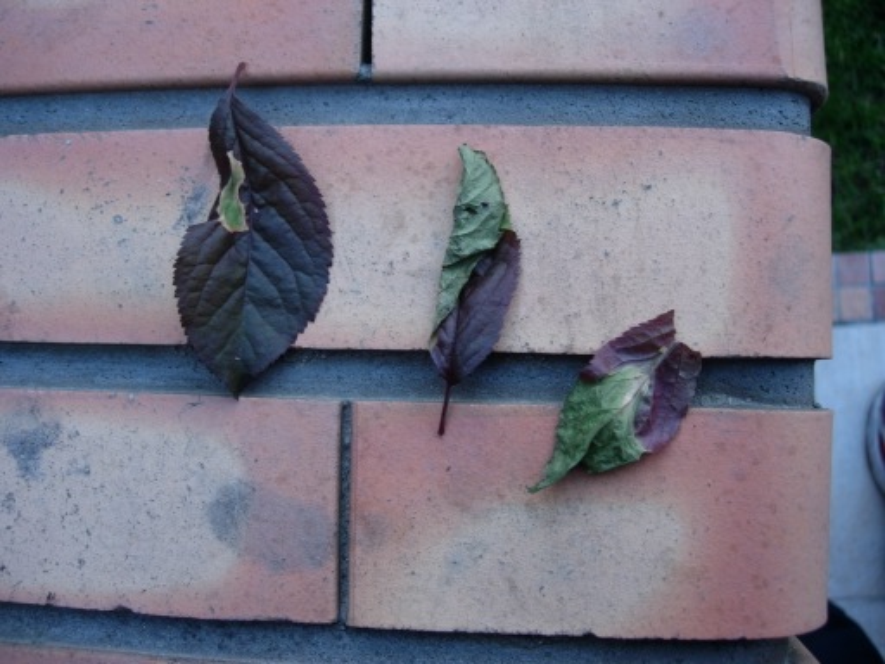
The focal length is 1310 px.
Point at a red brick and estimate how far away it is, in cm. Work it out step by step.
Position in the image: (586, 528)
Endpoints: (355, 521), (825, 531)
Size in the image = √((825 − 355)² + (531 − 521)²) = 470 px
Real size ≈ 11.4 cm
Distance = focal length × real size ÷ size in the image = 1310 × 11.4 ÷ 470 = 31.8 cm
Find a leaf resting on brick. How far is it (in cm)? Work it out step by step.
Position in the image: (251, 251)
Endpoints: (237, 393), (241, 64)
Size in the image = √((241 − 237)² + (393 − 64)²) = 329 px
Real size ≈ 8.0 cm
Distance = focal length × real size ÷ size in the image = 1310 × 8.0 ÷ 329 = 31.9 cm
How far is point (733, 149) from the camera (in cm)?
31.7
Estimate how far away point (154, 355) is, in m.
0.330
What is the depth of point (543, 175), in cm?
31.8
